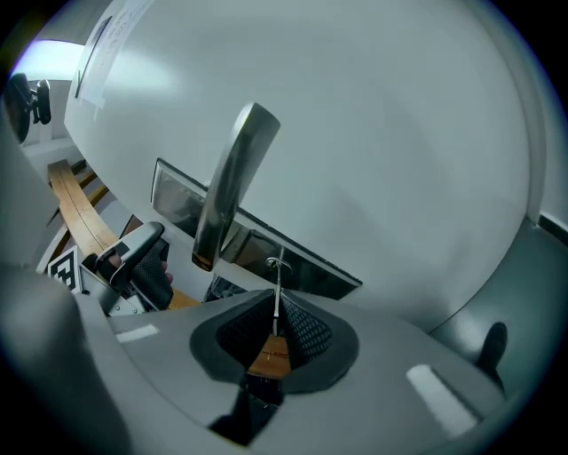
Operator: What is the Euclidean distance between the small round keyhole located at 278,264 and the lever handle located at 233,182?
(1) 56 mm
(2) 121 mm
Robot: (2) 121 mm
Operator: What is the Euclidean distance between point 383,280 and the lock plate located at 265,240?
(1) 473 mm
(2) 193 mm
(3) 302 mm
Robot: (2) 193 mm
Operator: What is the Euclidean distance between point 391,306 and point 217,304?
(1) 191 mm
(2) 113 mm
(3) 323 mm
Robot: (3) 323 mm
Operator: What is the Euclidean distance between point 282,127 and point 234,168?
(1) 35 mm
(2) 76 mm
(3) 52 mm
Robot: (2) 76 mm
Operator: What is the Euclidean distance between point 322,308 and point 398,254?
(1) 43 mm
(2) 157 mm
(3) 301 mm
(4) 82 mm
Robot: (2) 157 mm
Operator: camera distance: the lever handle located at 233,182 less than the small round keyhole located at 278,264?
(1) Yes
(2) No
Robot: (1) Yes
